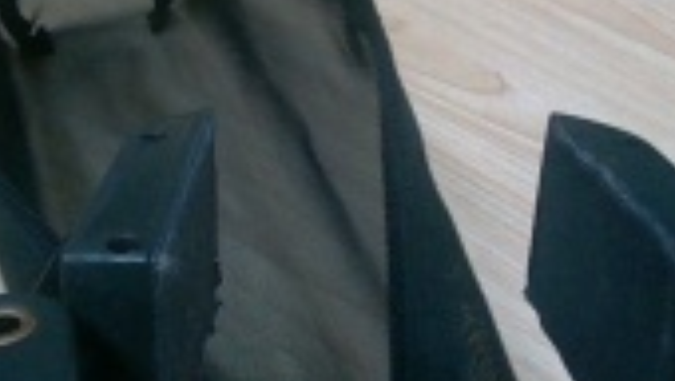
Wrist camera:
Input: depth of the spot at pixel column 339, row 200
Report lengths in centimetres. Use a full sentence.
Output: The distance between the lens and the spot at pixel column 339, row 200 is 25 cm.
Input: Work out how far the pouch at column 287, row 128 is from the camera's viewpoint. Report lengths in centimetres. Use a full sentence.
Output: The distance from the camera to the pouch at column 287, row 128 is 26 cm.
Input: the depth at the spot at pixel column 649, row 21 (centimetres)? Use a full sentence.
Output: The camera sees the spot at pixel column 649, row 21 at a depth of 31 cm.
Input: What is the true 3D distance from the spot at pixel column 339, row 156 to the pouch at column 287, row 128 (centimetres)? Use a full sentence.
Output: Measured in 3D, the distance from the spot at pixel column 339, row 156 to the pouch at column 287, row 128 is 2 cm.
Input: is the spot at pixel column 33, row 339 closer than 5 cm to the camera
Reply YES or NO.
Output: NO
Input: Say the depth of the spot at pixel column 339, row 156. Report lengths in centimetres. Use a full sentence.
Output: The range from the camera to the spot at pixel column 339, row 156 is 26 cm.
